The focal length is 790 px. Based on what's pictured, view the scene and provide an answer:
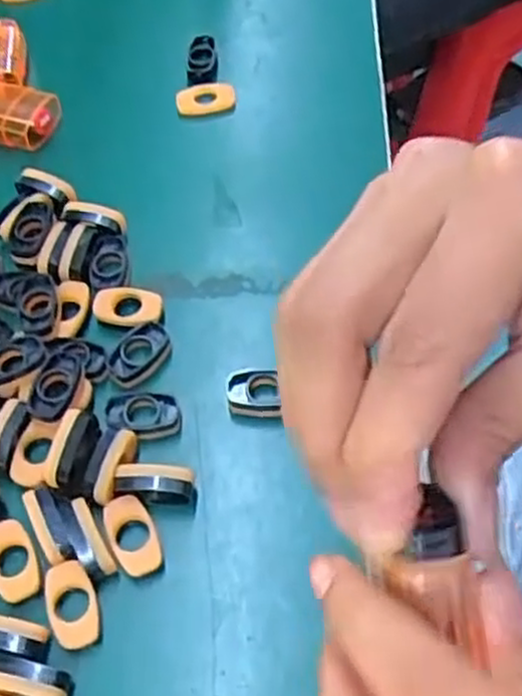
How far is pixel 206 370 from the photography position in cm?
36.0

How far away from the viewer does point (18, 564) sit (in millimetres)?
311

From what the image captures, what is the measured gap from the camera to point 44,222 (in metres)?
0.389

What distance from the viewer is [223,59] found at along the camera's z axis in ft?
1.517

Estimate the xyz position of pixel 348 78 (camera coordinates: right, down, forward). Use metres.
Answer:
(0.053, -0.166, 0.492)

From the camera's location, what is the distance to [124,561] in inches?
11.96

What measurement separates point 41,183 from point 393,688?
1.055ft

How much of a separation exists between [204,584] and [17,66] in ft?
1.049

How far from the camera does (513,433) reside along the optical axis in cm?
18.0

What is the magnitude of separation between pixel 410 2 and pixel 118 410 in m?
0.664

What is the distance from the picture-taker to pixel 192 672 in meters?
0.297

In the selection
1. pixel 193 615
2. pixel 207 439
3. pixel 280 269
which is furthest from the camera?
pixel 280 269

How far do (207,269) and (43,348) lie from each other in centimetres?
9.1

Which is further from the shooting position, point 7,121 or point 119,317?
point 7,121

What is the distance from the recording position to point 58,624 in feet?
0.954

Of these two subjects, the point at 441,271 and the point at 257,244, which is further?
the point at 257,244

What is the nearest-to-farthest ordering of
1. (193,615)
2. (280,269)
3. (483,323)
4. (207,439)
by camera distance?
(483,323) → (193,615) → (207,439) → (280,269)

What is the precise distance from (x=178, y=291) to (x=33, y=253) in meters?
0.073

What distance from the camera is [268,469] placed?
0.333 meters

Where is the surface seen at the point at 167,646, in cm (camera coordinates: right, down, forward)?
(-3.6, 11.5, 30.1)

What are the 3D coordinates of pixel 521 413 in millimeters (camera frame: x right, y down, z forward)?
(57, 14, 181)

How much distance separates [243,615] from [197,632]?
0.064 ft

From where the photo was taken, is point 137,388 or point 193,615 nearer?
point 193,615
